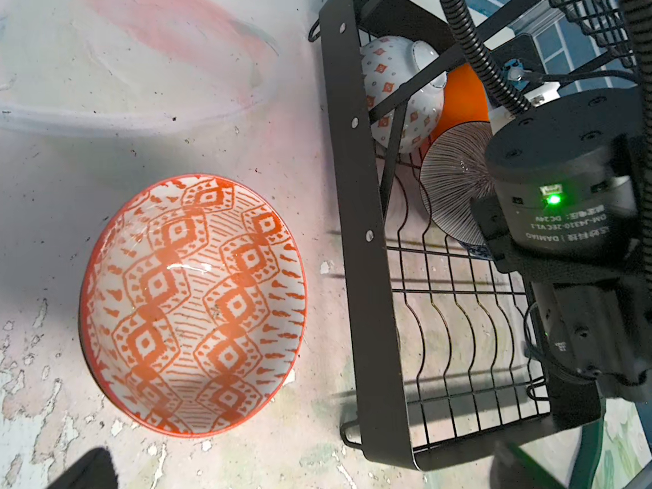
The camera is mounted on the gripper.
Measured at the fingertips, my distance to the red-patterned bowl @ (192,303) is 152 millimetres.
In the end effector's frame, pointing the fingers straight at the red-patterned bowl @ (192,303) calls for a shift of 62 millimetres to the left and 48 millimetres down.
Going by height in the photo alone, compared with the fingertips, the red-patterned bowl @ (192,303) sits higher.
